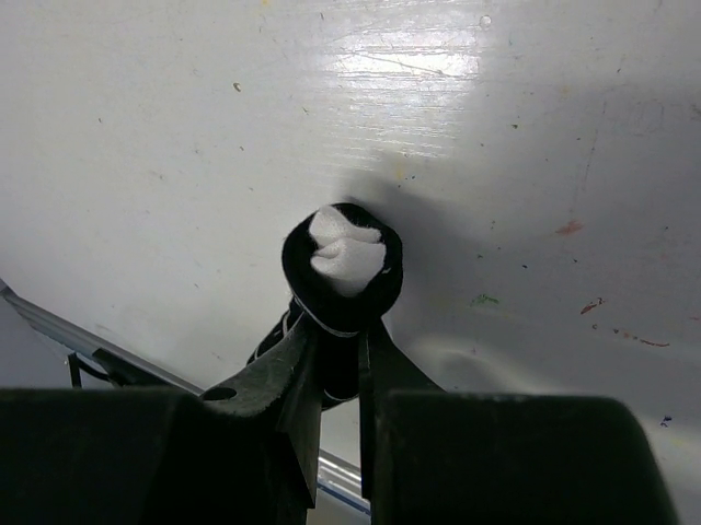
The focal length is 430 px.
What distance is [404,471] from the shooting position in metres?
0.03

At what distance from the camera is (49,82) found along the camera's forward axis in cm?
18.0

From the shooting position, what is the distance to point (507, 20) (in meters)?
0.09

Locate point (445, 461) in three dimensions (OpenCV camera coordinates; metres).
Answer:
(0.006, 0.014, 0.030)

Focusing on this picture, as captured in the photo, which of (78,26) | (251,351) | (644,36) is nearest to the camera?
(644,36)

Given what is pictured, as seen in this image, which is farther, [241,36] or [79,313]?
[79,313]

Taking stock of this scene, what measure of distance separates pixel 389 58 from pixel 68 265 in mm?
343

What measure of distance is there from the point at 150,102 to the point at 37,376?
0.66m

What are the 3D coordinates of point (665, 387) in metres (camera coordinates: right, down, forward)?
(0.092, 0.038, 0.128)

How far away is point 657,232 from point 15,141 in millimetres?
299

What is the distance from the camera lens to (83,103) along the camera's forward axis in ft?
0.58

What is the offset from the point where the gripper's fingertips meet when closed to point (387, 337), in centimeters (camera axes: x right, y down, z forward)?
(1.2, 0.1, -4.0)

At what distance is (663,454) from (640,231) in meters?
0.10

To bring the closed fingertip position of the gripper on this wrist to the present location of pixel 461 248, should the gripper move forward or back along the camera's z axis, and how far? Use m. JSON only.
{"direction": "back", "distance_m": 0.019}

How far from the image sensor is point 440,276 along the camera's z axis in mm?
143

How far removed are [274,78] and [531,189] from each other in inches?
3.03

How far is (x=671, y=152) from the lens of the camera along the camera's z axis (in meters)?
0.09

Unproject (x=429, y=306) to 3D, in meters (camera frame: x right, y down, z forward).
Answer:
(0.026, 0.017, 0.156)

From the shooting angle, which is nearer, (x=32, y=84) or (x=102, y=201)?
(x=32, y=84)

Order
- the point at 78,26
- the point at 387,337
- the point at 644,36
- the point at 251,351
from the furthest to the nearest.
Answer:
the point at 251,351
the point at 78,26
the point at 387,337
the point at 644,36

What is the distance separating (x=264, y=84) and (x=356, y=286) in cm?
6.5

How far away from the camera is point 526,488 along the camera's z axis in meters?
0.03

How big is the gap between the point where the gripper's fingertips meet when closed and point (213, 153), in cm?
7.6

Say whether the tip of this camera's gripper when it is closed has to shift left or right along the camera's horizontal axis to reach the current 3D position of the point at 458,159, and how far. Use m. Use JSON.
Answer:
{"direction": "right", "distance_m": 0.031}

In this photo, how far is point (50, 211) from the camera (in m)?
0.28

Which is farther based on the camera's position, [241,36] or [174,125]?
[174,125]

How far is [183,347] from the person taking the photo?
33.6 cm
